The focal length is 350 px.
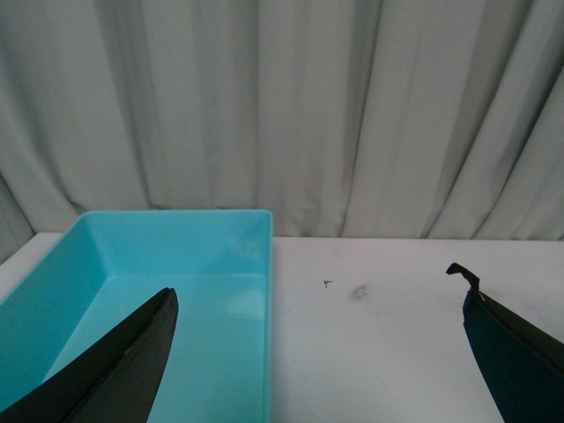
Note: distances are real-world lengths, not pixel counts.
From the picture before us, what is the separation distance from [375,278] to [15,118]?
1.716ft

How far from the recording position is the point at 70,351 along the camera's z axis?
387 mm

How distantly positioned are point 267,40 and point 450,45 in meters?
0.21

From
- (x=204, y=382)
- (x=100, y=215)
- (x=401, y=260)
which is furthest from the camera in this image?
(x=401, y=260)

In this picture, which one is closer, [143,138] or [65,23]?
[65,23]

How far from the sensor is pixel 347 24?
398mm

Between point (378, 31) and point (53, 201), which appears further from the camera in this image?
point (53, 201)

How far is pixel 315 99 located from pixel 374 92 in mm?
73

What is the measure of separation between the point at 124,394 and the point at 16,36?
0.50 meters

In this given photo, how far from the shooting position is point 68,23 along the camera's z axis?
0.39 metres

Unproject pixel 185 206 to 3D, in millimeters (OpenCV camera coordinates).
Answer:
(-147, -15, 538)

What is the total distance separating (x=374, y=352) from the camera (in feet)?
1.29

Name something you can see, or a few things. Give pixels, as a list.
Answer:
- teal bin [177, 214]

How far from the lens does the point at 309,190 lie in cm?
51.9

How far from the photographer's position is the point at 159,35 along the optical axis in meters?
0.40

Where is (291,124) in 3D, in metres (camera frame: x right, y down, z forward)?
(0.012, -0.119, 0.456)

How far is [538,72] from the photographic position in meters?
0.43

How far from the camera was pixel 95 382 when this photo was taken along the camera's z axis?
65 mm
